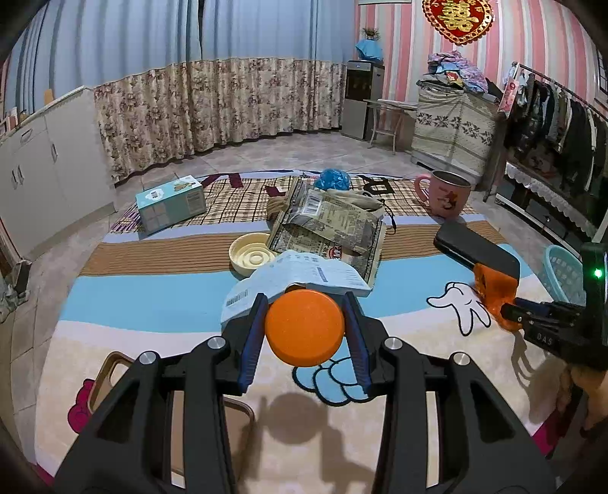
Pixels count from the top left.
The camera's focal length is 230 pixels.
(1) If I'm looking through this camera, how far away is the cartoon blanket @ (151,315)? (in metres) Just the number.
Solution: 0.198
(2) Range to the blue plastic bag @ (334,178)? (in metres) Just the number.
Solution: 0.360
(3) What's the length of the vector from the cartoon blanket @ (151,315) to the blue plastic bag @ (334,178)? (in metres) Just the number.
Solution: 0.316
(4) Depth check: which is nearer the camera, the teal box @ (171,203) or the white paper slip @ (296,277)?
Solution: white paper slip
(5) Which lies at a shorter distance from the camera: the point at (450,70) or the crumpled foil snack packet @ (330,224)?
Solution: crumpled foil snack packet @ (330,224)
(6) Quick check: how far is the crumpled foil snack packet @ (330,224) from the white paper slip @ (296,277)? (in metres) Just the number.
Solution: 0.089
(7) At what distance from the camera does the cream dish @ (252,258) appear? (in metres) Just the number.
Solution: 0.271
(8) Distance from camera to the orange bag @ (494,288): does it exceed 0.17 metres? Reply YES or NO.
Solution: YES
